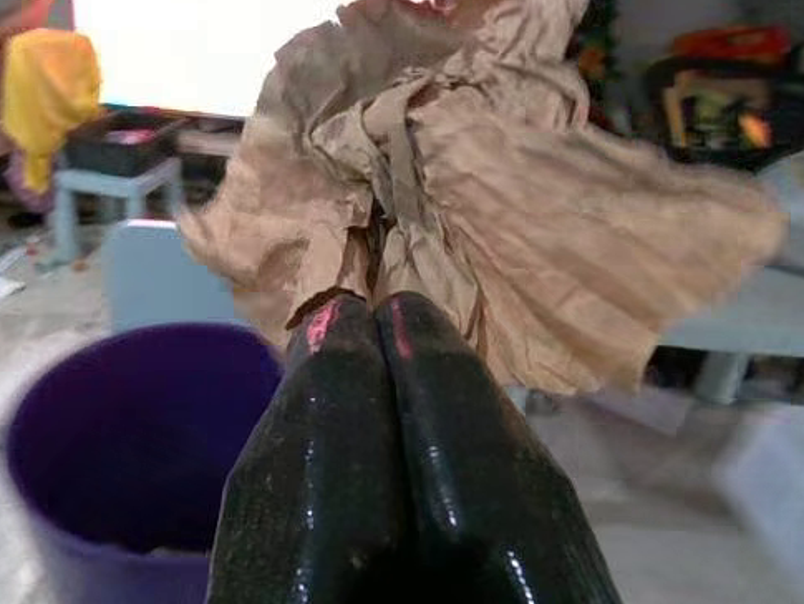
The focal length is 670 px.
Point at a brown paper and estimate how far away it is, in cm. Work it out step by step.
Location: (421, 155)
Edge pixels: (320, 27), (606, 380)
Apparent size = √((606 − 320)² + (380 − 27)²) = 454 px
Real size ≈ 10.0 cm
Depth = focal length × real size ÷ apparent size = 670 × 10.0 ÷ 454 = 14.8 cm
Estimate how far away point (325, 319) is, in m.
0.087
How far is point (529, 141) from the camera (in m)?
0.132
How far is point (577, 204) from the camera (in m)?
0.120
